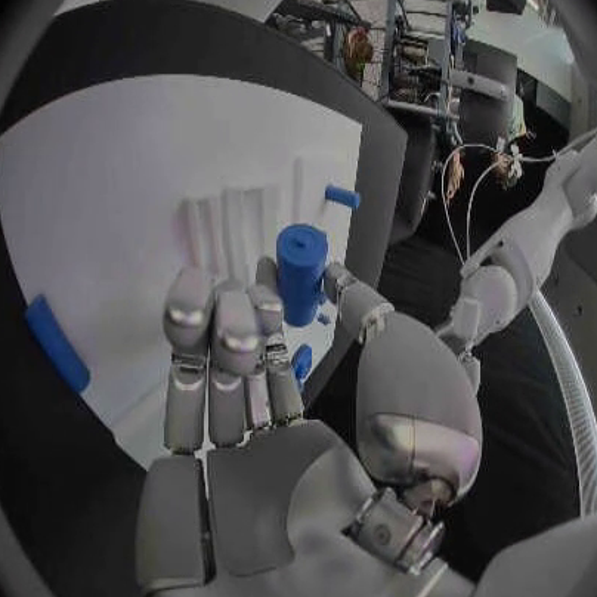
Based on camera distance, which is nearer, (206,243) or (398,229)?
(206,243)

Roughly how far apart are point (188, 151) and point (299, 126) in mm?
108

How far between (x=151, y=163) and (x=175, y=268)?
0.056 meters

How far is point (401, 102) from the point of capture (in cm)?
80.7

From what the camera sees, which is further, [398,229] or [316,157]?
[398,229]

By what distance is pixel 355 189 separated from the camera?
0.306 m

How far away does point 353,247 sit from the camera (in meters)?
0.391

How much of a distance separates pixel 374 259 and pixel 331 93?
0.444m

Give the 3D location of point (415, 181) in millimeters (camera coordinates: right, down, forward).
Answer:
(778, -640, 1101)

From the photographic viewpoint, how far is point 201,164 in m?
0.109

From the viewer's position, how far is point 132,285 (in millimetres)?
97

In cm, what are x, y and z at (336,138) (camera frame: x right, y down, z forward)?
(4.5, -15.9, 21.3)

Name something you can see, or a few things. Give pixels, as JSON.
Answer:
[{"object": "board", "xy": [133, 163]}, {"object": "cylinder", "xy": [299, 275]}]

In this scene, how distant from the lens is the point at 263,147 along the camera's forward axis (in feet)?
0.463

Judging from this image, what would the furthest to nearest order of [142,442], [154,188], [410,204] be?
[410,204] > [142,442] > [154,188]

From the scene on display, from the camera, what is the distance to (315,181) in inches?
8.09

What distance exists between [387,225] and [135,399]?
0.679m

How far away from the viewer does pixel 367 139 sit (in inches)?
11.13
